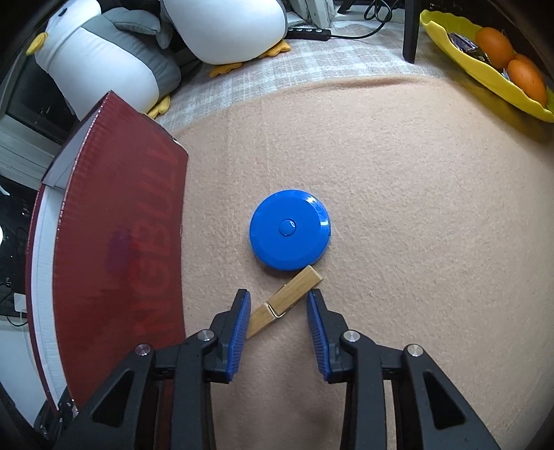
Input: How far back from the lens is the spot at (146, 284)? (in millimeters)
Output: about 118 millimeters
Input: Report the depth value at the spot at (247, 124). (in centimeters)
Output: about 16.8 centimeters
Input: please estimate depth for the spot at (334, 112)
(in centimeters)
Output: about 14.8 centimeters
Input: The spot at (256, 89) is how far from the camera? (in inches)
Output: about 7.1 inches
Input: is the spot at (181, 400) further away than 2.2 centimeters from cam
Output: yep
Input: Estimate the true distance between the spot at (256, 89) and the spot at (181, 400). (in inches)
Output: about 9.6 inches
